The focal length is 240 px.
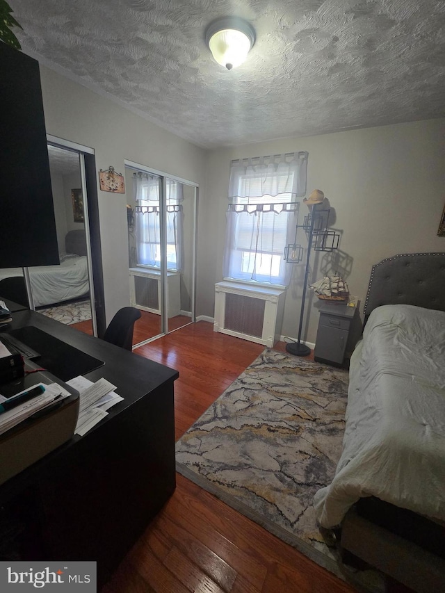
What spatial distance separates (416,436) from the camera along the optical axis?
1.00m

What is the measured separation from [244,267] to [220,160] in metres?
1.53

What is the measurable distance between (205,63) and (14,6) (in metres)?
1.04

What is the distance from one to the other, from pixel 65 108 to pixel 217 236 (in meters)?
2.13

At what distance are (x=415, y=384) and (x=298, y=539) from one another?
1.02 metres

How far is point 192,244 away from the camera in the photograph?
361 cm

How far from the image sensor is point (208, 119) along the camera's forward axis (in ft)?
8.03

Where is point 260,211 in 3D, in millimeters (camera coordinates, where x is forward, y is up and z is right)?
(3072, 1102, 492)

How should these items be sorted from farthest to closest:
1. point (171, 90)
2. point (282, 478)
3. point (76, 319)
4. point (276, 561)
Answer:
point (76, 319) > point (171, 90) > point (282, 478) > point (276, 561)

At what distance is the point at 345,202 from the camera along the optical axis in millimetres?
2691

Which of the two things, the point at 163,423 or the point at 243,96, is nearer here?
the point at 163,423

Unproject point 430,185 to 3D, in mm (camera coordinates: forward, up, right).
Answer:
(2312, 1088, 2036)

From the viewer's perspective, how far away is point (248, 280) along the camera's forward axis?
3.39m

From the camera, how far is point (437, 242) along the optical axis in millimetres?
2363

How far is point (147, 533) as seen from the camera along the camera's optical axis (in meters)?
1.15

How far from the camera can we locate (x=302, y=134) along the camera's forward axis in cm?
271

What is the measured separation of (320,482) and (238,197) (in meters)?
3.06

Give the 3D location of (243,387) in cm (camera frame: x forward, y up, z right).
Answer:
(226, -87, 20)

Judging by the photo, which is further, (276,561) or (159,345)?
(159,345)

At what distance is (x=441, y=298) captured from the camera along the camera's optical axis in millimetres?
2312

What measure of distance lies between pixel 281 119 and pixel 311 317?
2.25 m

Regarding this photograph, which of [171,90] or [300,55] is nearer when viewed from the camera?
[300,55]

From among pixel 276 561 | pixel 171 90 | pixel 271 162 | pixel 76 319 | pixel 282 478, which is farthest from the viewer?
pixel 271 162
